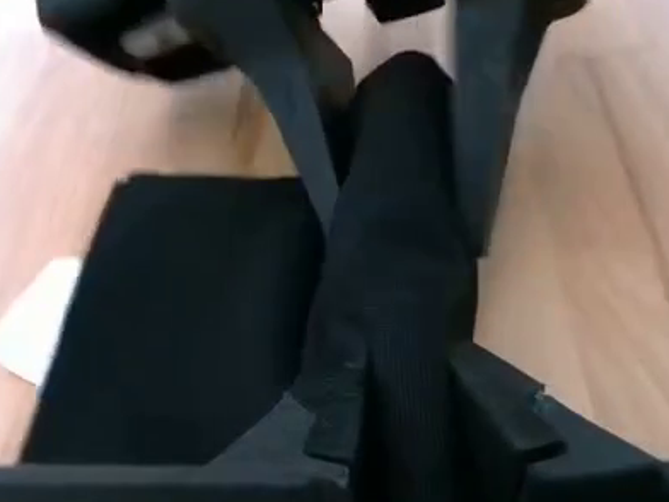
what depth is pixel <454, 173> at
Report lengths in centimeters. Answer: 11.9 centimeters, roughly.
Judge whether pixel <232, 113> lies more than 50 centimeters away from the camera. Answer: nope
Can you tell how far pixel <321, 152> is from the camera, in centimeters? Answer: 13.9 centimeters or so.
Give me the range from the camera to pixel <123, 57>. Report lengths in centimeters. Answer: 19.2 centimeters.
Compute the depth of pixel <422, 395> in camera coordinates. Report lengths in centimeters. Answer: It's about 8.6 centimeters away.
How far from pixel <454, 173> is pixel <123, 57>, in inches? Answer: roughly 5.2 inches
